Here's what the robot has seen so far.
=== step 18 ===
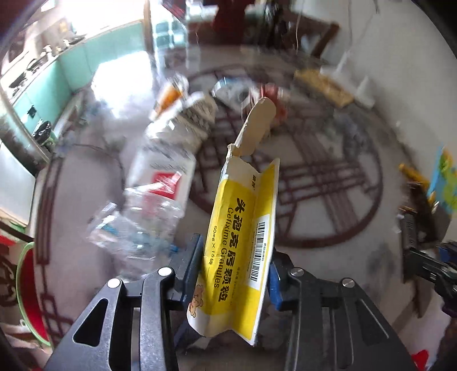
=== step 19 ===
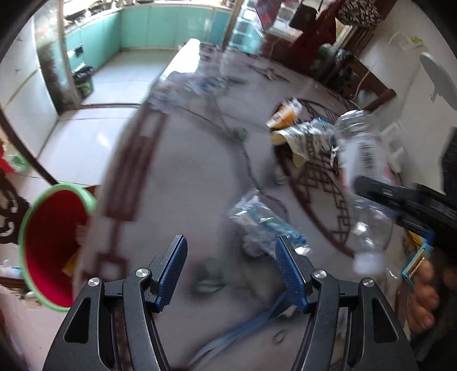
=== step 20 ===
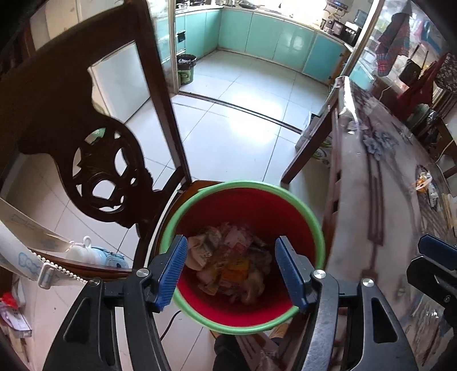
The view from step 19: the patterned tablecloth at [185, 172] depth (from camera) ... 22.1 cm
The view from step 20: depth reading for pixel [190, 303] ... 20.3 cm
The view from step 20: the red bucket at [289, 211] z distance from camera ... 28.8 cm
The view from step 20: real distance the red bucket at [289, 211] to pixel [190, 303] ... 21.4 cm
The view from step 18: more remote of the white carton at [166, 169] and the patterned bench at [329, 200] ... The patterned bench
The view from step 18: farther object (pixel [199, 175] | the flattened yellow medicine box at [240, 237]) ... Pixel [199, 175]
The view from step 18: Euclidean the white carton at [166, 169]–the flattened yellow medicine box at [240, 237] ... 9.2 cm
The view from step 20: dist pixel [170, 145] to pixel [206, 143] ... 78.2 cm
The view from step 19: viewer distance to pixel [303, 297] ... 6.4 cm
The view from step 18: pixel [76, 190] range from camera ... 18.5 cm
